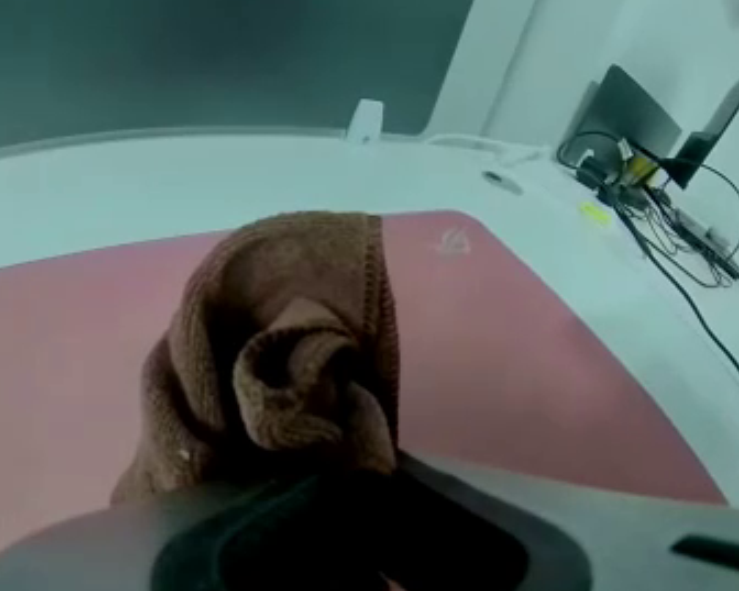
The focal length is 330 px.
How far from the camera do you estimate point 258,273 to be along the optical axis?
0.100m

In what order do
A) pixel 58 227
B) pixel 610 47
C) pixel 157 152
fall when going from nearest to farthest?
pixel 58 227 < pixel 157 152 < pixel 610 47

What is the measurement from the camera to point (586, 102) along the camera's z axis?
23.48 inches

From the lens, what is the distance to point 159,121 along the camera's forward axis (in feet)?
0.909

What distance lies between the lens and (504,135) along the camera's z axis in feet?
2.627

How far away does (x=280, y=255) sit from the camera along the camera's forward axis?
3.96 inches

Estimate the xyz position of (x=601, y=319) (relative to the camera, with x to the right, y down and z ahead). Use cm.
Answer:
(21.3, 2.2, 26.9)

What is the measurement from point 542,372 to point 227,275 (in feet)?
0.648

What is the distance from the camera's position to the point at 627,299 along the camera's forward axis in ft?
1.031

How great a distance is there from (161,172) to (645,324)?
1.610 ft

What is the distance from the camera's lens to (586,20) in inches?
21.18

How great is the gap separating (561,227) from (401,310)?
318 millimetres

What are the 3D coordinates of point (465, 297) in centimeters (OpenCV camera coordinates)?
(6.9, 0.2, 23.5)

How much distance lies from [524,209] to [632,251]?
0.678 feet

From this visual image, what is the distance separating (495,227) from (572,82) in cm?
60.6

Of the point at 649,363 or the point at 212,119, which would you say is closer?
the point at 649,363

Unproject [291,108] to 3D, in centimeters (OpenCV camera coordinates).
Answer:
(-8.7, -21.0, 33.7)

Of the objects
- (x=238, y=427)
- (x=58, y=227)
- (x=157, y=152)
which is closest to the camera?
(x=238, y=427)

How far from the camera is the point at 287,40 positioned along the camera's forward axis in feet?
0.909

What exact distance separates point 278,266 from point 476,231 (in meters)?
0.253

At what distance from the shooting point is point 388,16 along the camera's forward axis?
0.299 m

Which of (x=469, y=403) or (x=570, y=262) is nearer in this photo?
(x=469, y=403)

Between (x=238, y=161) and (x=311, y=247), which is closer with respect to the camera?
(x=311, y=247)
